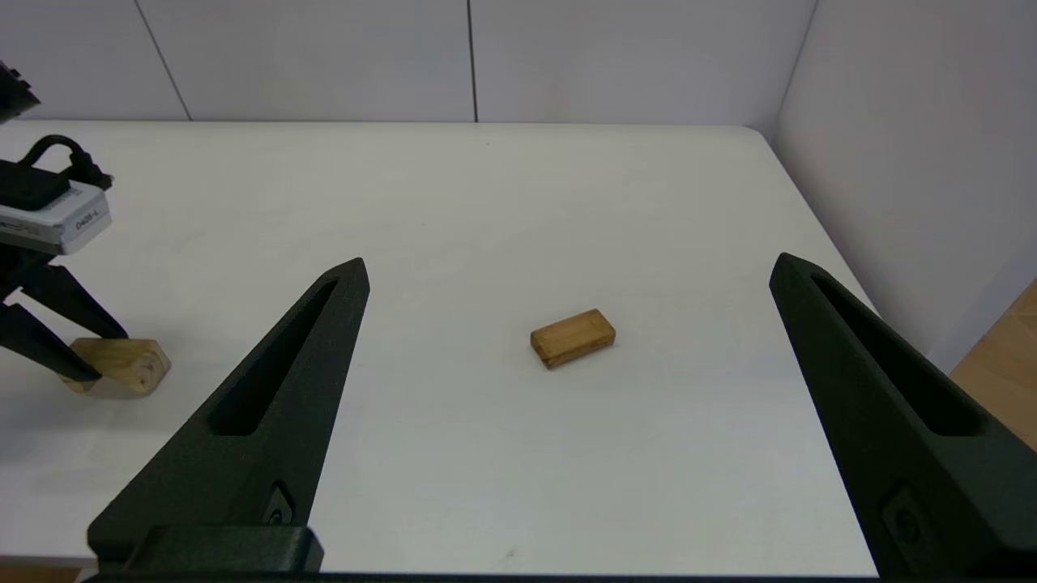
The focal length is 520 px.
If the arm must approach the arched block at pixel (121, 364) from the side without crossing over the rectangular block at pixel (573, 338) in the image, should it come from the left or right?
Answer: Left.
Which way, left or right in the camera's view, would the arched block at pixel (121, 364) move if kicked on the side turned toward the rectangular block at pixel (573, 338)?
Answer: Left.
